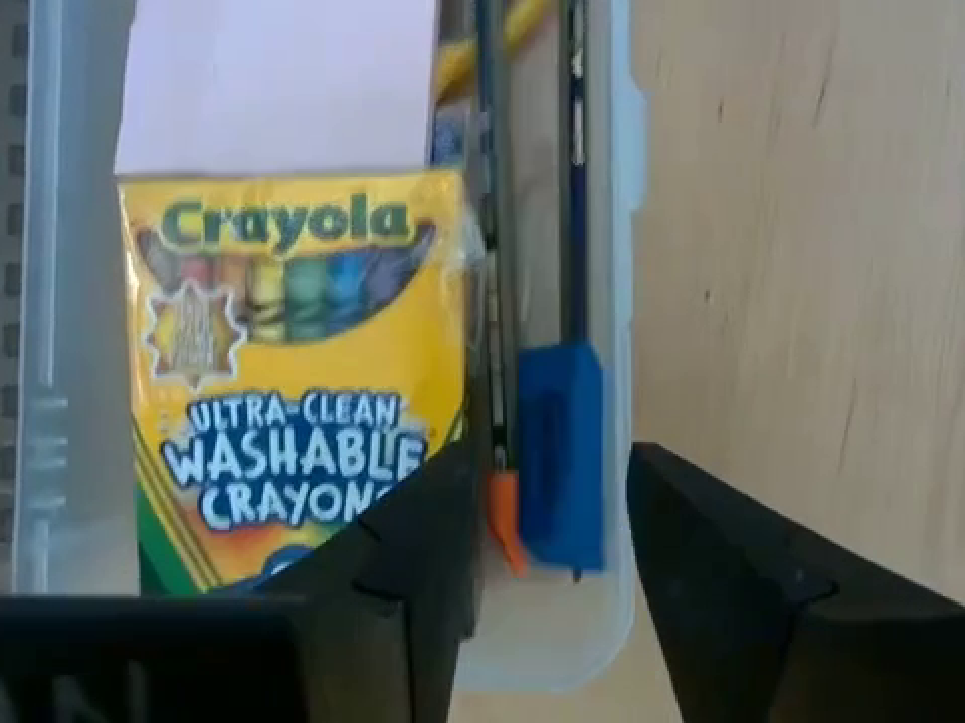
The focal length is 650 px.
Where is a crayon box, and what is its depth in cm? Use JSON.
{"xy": [290, 362], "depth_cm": 13.3}
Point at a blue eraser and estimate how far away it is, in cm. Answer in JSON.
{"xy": [561, 460], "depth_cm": 14.4}
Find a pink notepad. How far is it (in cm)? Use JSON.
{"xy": [278, 81], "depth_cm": 15.4}
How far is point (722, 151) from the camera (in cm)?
16.2
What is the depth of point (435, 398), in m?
0.133
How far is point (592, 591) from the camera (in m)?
0.161
